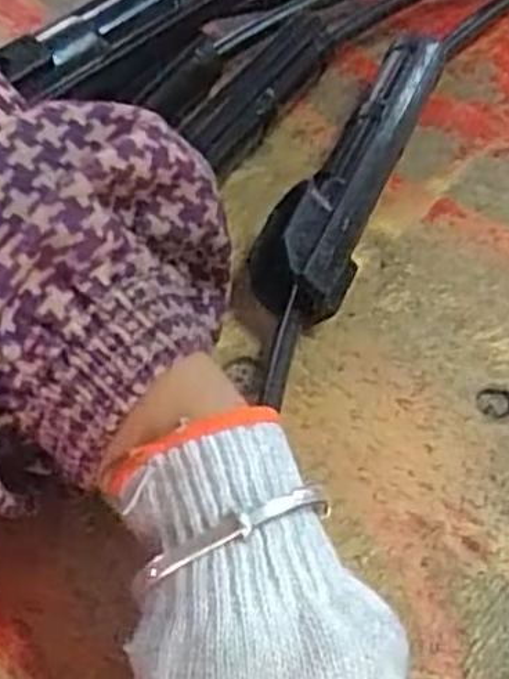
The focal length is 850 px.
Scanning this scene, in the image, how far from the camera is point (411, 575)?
0.905ft

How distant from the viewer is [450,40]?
0.426m

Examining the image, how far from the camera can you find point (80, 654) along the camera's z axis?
25.6 cm

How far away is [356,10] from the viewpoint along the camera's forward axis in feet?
1.391

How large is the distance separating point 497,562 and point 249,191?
0.623 feet

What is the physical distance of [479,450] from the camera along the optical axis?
0.306 meters

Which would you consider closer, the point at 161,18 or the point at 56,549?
the point at 56,549

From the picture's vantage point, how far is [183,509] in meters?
0.194

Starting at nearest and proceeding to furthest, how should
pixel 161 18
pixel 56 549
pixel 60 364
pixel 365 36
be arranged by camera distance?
pixel 60 364, pixel 56 549, pixel 161 18, pixel 365 36

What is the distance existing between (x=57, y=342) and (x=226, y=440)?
4.9 centimetres

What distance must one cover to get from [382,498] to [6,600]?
0.427 feet

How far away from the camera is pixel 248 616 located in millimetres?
180

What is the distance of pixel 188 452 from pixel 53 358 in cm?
4.3

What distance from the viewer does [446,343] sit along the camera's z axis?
1.088 ft

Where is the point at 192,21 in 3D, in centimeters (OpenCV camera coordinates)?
(-2.6, -13.3, 37.0)

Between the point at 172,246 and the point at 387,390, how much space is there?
0.112m

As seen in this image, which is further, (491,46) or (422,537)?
(491,46)

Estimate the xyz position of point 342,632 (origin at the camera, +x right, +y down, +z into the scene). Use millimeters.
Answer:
(20, 65, 183)

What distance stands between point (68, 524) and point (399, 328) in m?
0.147

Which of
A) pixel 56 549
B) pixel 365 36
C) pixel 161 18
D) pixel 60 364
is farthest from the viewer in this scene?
pixel 365 36

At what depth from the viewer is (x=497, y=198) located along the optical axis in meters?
0.377

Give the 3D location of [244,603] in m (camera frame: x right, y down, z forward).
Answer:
(-0.002, 0.058, 0.182)

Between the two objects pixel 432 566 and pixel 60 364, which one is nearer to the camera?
pixel 60 364
